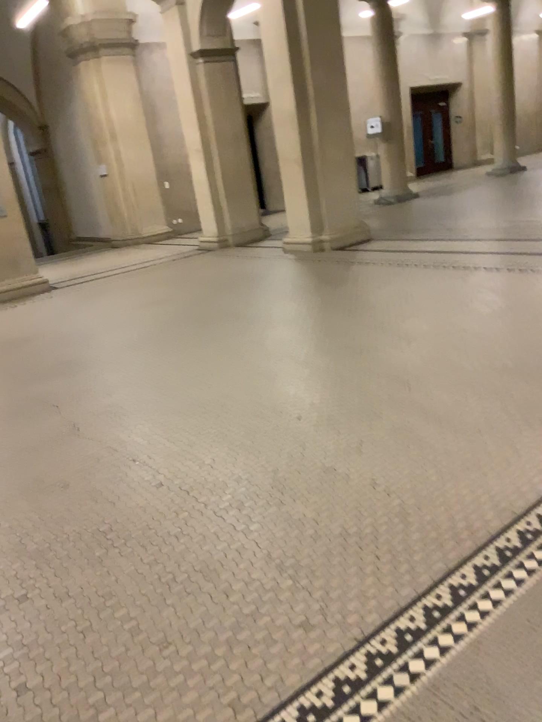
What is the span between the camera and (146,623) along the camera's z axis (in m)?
1.96

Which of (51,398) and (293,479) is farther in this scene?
(51,398)

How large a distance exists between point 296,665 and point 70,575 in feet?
3.31

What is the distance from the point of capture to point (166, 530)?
2441mm

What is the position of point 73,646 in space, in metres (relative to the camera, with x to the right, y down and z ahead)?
(-0.63, 0.94, 1.91)

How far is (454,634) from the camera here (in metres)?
1.71

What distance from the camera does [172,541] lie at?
2.36 meters

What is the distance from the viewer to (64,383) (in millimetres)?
4488

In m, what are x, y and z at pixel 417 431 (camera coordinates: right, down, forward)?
(0.72, 0.38, 2.91)

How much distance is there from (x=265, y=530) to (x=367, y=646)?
700 millimetres

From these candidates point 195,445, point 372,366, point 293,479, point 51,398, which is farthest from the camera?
point 51,398

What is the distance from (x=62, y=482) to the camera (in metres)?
3.00

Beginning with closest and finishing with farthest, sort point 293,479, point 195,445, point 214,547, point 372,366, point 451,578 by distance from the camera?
point 451,578 < point 214,547 < point 293,479 < point 195,445 < point 372,366

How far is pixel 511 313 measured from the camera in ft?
14.5

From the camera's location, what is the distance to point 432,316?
4.67 meters

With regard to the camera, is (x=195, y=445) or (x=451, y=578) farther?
(x=195, y=445)

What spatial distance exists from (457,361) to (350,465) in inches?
53.4

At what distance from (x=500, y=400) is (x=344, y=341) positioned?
149 cm

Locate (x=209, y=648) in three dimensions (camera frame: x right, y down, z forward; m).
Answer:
(-0.18, 0.90, 1.81)

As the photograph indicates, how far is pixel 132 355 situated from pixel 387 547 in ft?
10.6

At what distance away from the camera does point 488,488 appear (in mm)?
2365

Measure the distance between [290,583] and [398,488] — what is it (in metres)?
0.68

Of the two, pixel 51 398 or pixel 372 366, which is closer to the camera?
pixel 372 366
